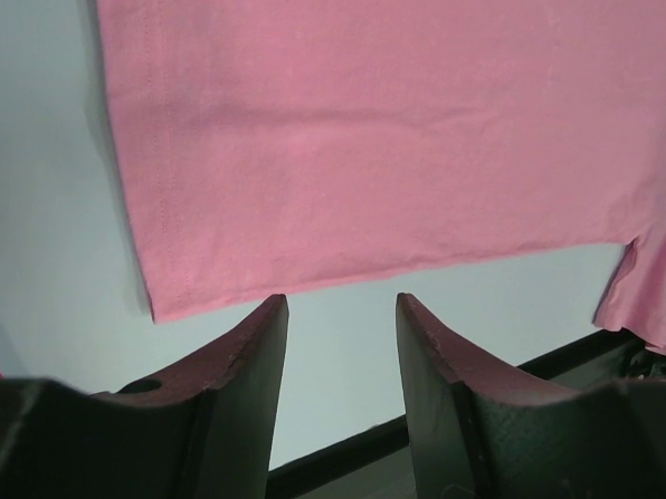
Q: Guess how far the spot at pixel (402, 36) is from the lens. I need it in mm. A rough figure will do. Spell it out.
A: two hundred twenty-one millimetres
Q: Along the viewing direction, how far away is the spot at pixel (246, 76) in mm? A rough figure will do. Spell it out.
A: one hundred ninety-eight millimetres
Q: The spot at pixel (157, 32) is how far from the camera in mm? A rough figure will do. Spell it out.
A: one hundred seventy-six millimetres
